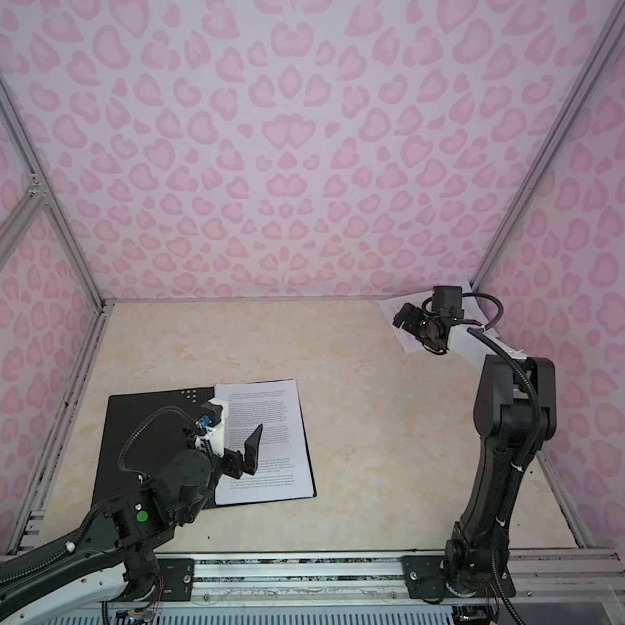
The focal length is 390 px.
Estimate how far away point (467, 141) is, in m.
0.903
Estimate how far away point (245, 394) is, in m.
1.012
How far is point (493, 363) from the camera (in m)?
0.586
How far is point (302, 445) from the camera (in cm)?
92.0
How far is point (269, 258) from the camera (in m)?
1.156
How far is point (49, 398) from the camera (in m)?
1.016
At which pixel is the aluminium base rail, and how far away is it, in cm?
(535, 575), 76.2 cm
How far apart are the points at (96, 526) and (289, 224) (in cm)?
83.4
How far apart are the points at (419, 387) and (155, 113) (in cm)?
92.1
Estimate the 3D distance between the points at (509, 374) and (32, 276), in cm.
102.0
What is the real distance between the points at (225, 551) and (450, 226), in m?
0.986
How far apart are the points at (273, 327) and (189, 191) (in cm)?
44.5
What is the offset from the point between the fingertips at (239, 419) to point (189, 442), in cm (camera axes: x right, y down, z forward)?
-8.1, 2.5, -7.0
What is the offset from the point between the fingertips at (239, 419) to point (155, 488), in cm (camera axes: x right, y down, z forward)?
-11.5, 6.8, -16.4
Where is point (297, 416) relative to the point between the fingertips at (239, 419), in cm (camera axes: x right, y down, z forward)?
12.9, 4.2, 21.9
